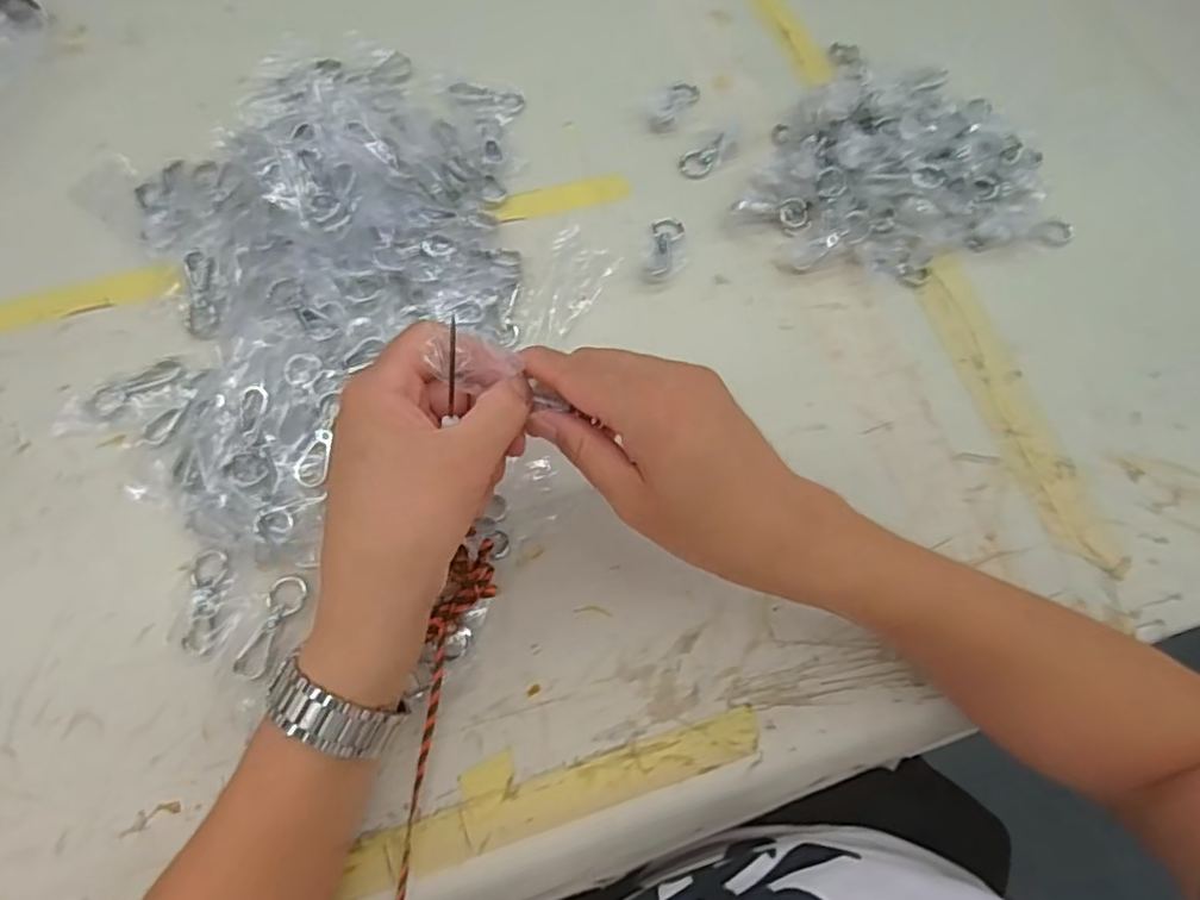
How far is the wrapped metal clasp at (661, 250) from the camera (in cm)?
47.9
